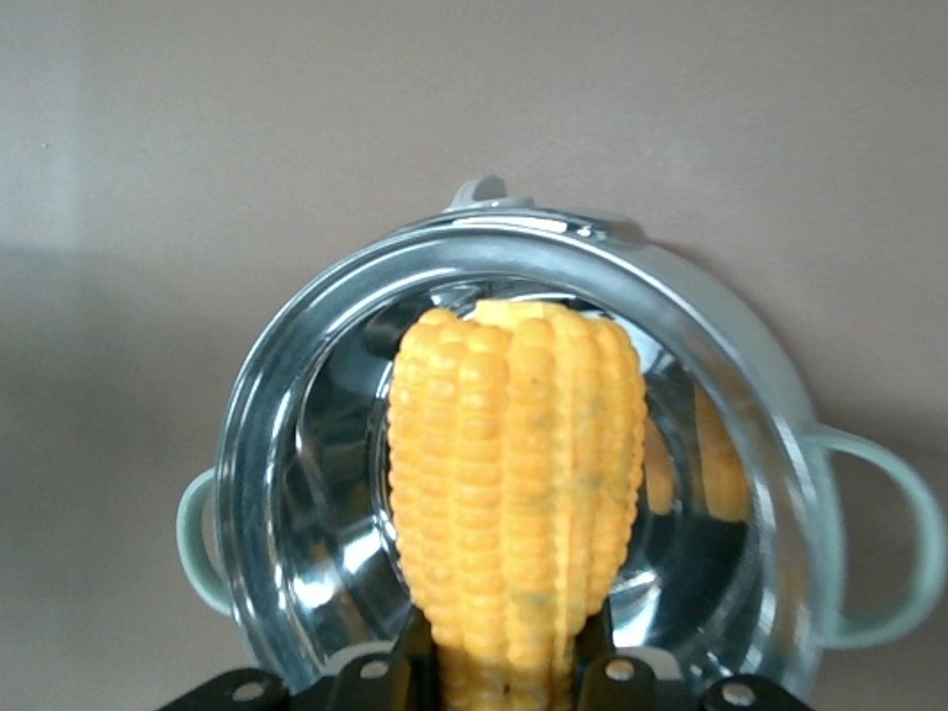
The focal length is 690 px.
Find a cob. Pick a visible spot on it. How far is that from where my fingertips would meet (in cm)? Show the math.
Where the fingertips would meet: pixel (518, 619), depth ≈ 16.4 cm
Cob: pixel (517, 410), depth ≈ 12.8 cm
Forward = object depth - fingertip depth = 12.8 - 16.4 = -3.6 cm
Right of the fingertips ≈ 0.2 cm
Down from the fingertips ≈ -5.2 cm
Total distance = √(forward² + right² + down²) = √((-3.6)² + 0.2² + (-5.2)²) = 6.3 cm
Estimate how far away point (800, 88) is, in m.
0.320
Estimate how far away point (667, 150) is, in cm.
34.1
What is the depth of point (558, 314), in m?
0.137
